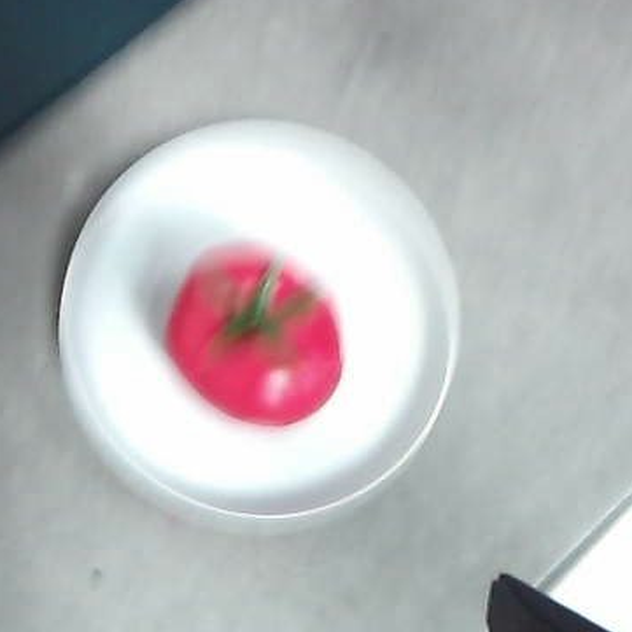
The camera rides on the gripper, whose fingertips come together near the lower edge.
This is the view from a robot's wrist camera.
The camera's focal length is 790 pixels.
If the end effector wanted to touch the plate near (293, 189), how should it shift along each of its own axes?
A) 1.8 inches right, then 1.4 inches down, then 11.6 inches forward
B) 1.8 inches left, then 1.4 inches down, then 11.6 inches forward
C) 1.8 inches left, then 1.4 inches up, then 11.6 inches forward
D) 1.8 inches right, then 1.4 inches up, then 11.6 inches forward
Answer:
D
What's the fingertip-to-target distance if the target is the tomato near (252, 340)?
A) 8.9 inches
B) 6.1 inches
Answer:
A
